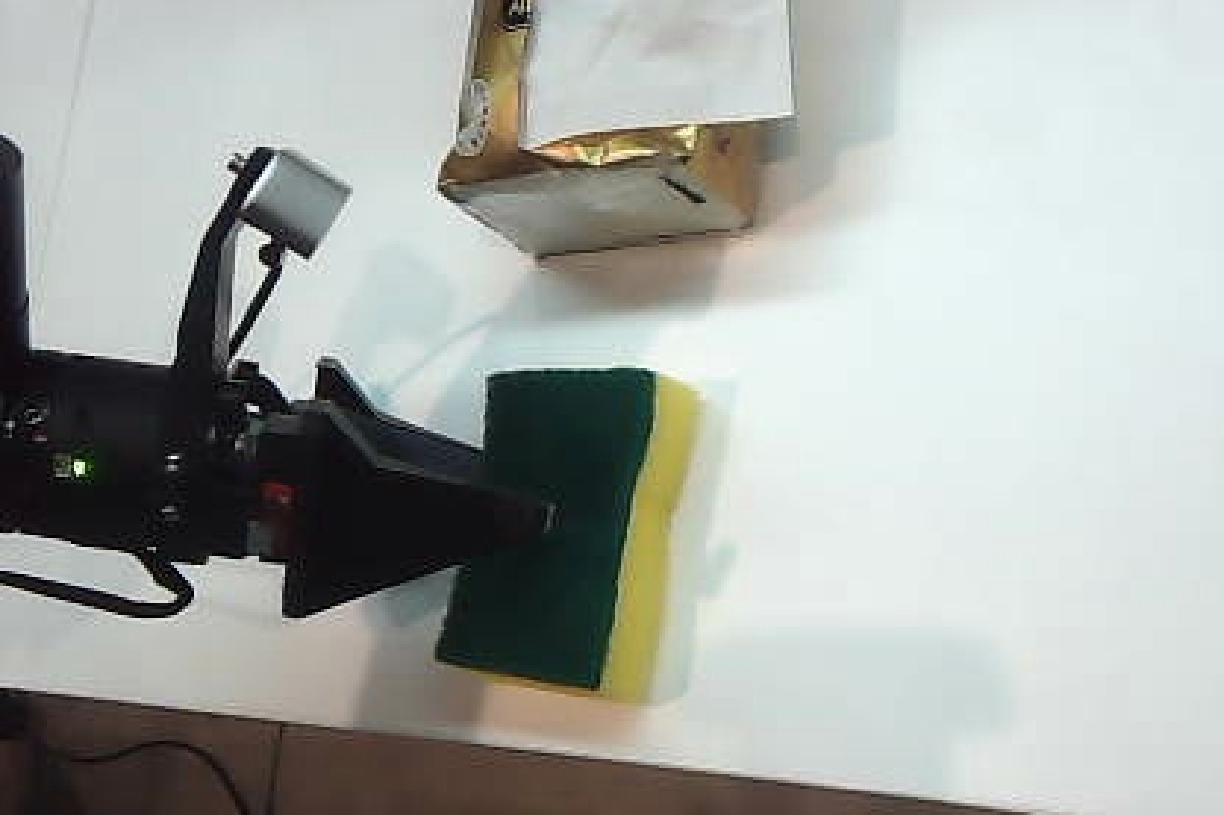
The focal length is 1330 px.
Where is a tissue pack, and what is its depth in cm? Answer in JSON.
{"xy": [654, 180], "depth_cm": 41.6}
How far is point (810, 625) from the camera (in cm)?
40.0
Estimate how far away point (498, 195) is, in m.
0.446
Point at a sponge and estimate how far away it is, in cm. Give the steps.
Location: (563, 613)
Opposite edges: (541, 685), (601, 373)
Span in pixels = √((601 - 541)² + (685 - 373)²) = 318 px
Real span ≈ 10.1 cm
Depth = focal length · real span / span in pixels = 1330 · 10.1 / 318 = 42.2 cm
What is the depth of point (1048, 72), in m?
0.388
